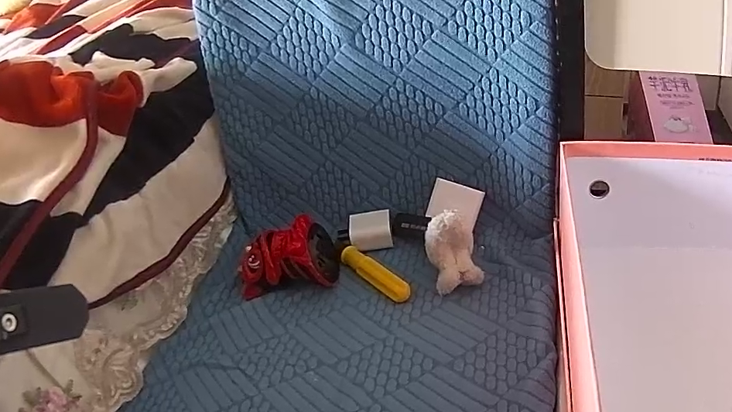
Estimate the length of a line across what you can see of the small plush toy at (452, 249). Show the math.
Real size: about 4.1 cm
Edges: (428, 257), (472, 244)
Size in the image = sqrt((472 - 428)^2 + (257 - 244)^2) = 46 px
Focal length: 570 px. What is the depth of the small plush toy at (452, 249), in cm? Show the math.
Depth = focal length * real size / size in the image = 570 * 4.1 / 46 = 50.8 cm
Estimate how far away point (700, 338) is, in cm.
44.5
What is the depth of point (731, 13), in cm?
40.7
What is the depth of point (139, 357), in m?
0.490
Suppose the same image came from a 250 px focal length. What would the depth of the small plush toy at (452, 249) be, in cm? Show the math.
Depth = focal length * real size / size in the image = 250 * 4.1 / 46 = 22.3 cm
